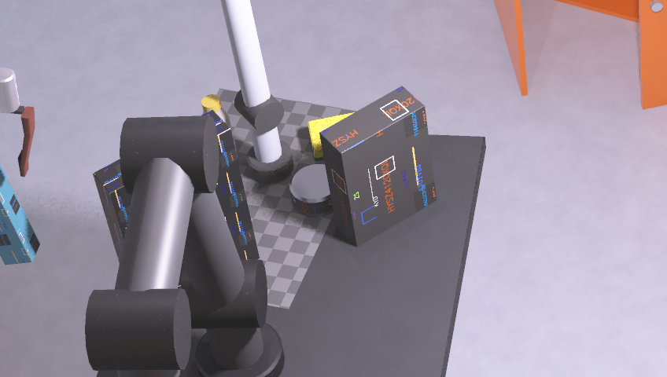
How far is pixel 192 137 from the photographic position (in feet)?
8.52

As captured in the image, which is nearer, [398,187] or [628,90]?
[398,187]

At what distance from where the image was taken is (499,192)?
451.1cm

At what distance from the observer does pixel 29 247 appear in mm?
3083

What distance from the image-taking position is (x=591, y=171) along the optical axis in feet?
14.83

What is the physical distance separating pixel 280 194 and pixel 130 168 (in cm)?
73.1

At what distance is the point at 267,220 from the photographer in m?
3.28

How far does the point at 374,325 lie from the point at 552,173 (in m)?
1.50

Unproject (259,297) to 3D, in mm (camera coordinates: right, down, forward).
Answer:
(-106, 155, 2942)

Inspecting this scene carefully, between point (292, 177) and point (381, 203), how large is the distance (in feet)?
0.58

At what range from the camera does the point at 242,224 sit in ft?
10.36

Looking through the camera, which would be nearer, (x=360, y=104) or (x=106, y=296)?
(x=106, y=296)

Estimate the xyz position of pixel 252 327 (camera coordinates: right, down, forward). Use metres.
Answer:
(-0.116, 0.199, 2.958)

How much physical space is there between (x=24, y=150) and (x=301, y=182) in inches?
20.04

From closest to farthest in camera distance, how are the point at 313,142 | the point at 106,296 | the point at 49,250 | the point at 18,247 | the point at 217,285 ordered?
the point at 106,296
the point at 217,285
the point at 18,247
the point at 313,142
the point at 49,250

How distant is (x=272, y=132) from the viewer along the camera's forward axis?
3279 millimetres

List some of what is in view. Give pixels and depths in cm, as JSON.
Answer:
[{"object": "can", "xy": [311, 190], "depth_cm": 326.4}]

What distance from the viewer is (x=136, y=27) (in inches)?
198.52
